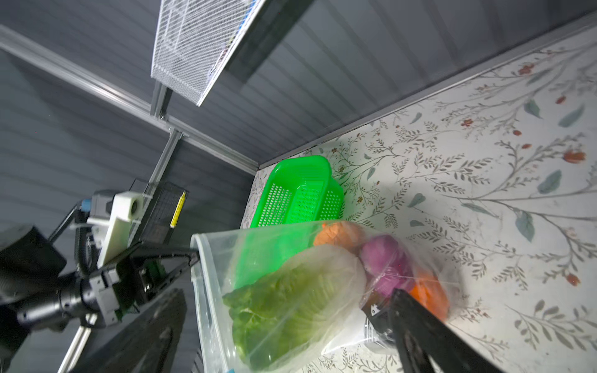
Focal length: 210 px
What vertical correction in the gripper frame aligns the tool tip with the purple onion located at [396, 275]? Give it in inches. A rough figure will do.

down by 4

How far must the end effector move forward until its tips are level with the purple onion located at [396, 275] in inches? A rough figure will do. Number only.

4

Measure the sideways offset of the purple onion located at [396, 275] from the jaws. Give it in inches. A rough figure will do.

right by 5

